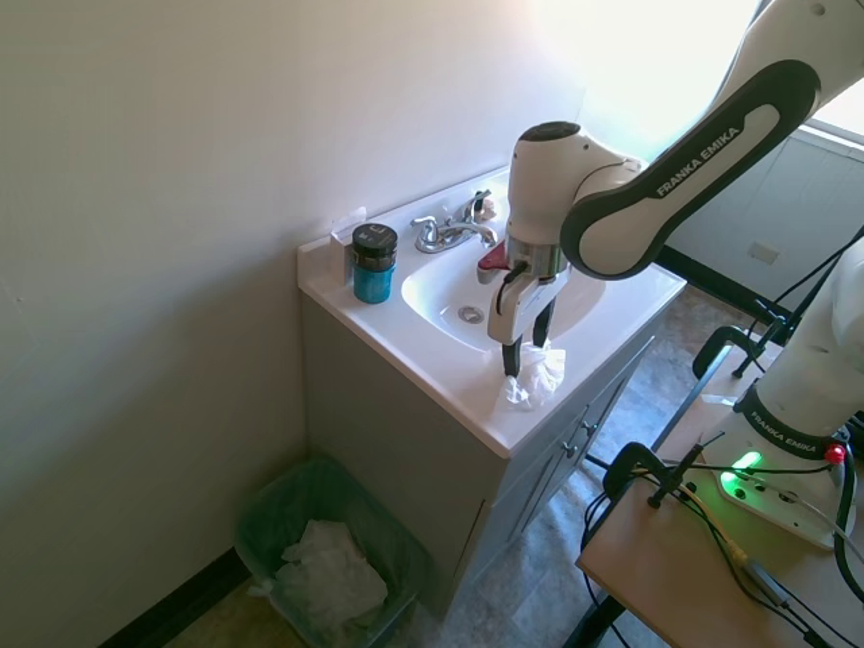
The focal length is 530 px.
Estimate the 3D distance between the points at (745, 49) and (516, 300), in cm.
33.2
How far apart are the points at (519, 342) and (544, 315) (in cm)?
9.6
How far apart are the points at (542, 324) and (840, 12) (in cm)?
48.7
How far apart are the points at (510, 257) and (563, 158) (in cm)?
14.2
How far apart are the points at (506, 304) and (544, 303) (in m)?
0.107
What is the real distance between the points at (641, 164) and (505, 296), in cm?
21.4
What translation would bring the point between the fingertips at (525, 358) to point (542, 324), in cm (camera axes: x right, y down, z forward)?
2.5, -5.2, 0.0
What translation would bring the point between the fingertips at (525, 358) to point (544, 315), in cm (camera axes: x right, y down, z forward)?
2.6, -6.6, -1.2
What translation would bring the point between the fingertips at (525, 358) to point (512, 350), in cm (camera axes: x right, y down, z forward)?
-3.2, -1.6, -7.3
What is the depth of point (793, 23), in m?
0.448
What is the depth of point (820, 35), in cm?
44.0
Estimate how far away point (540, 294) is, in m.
0.717
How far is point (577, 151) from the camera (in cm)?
59.2
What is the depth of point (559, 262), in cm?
66.9
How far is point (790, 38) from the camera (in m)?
0.447
